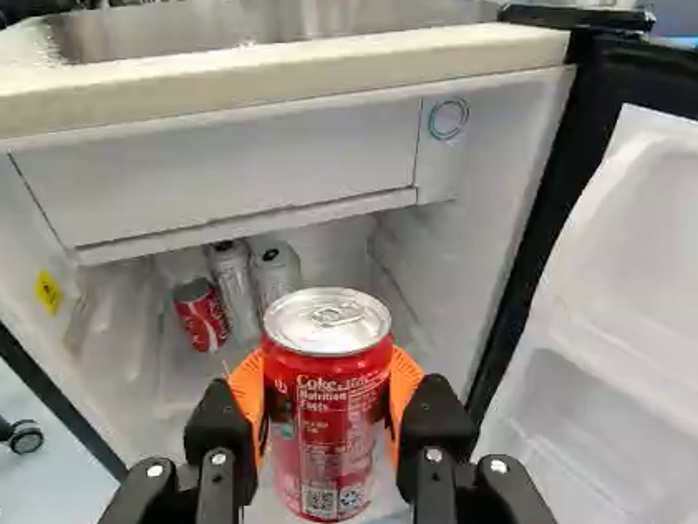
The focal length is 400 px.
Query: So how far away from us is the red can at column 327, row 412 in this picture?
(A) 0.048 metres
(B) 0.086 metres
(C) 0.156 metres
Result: (C) 0.156 metres
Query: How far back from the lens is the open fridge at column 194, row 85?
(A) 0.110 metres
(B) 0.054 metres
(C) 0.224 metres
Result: (C) 0.224 metres
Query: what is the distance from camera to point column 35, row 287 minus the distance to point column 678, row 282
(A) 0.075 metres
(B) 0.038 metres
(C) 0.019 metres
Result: (B) 0.038 metres
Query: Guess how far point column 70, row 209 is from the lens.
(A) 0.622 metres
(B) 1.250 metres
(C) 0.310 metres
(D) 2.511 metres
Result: (C) 0.310 metres
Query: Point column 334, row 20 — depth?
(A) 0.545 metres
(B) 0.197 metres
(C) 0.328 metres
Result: (C) 0.328 metres
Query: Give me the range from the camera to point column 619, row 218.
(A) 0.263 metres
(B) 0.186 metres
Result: (A) 0.263 metres
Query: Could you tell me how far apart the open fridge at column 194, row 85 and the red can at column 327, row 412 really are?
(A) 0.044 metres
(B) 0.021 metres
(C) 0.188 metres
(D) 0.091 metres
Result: (C) 0.188 metres
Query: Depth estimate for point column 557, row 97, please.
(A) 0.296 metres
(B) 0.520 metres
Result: (A) 0.296 metres
